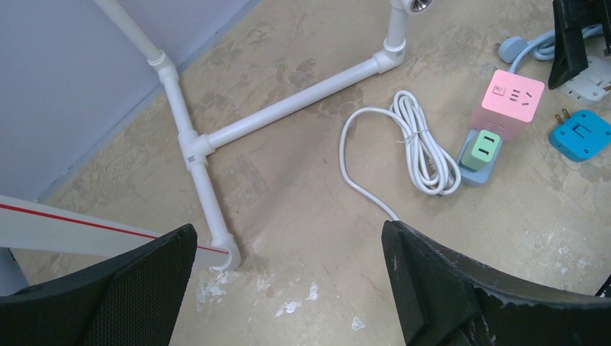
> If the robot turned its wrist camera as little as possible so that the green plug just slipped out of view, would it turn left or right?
left
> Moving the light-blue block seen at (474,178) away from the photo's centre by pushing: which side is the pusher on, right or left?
left
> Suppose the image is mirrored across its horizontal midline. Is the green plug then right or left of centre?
right
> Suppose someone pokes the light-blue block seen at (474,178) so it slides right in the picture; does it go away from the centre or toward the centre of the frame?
away from the centre
